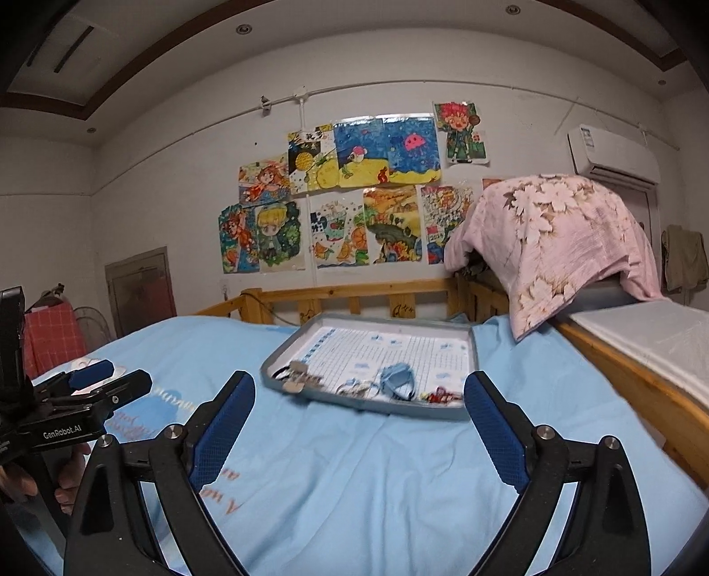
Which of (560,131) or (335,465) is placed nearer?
(335,465)

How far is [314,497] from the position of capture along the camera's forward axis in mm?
221

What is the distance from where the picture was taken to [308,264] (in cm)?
136.1

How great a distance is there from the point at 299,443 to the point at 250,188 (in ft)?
4.47

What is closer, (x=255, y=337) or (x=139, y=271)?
(x=255, y=337)

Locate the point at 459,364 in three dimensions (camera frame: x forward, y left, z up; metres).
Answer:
(0.459, -0.191, -0.138)

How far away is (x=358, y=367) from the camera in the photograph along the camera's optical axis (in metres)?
0.48

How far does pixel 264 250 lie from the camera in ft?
4.54

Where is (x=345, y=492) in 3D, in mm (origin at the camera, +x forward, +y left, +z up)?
(223, 10, -207)

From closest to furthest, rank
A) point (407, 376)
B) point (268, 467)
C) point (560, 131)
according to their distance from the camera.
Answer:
point (268, 467), point (407, 376), point (560, 131)

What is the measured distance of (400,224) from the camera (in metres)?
1.26

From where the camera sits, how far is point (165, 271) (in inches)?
59.57

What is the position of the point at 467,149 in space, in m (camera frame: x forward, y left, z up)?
(1.152, -0.555, 0.689)

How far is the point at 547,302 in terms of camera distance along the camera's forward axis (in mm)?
423

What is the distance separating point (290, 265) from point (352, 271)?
0.32 meters

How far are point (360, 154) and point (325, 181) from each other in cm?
21.9

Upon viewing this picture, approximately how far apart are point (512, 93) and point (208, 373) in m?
1.79

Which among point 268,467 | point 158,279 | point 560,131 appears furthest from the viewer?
point 158,279

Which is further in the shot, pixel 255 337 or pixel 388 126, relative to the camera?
pixel 388 126

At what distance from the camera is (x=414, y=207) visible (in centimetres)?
124.2

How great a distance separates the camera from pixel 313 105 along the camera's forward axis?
122.4cm

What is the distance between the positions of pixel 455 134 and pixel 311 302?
3.659 ft

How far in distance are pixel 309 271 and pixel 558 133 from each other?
63.37 inches
